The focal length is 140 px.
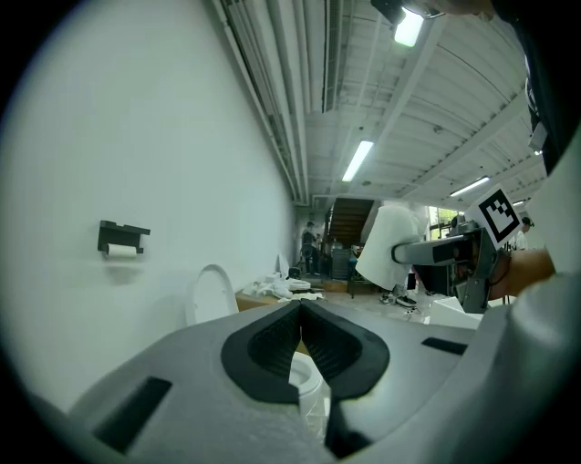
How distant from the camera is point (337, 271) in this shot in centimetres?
363.8

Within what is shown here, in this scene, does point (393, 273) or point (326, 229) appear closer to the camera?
point (393, 273)

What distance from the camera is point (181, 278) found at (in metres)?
0.622

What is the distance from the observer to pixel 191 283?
0.525 meters

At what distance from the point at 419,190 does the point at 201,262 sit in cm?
501.5

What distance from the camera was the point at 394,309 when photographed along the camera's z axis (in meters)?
2.121

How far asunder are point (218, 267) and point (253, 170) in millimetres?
1180

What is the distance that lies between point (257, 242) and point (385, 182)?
143.46 inches

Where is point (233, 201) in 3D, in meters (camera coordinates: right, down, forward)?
(-0.501, -0.274, 1.157)

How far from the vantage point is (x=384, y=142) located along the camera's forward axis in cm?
185.1

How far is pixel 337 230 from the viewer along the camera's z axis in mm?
4824

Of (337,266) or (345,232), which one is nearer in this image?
(337,266)

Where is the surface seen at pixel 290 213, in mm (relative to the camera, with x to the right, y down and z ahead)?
(0, -548, 4089)

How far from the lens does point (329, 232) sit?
485.5 cm

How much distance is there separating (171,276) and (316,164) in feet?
10.223

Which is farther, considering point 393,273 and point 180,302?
point 180,302

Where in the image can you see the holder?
(123, 236)

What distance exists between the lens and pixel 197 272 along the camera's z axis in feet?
2.456
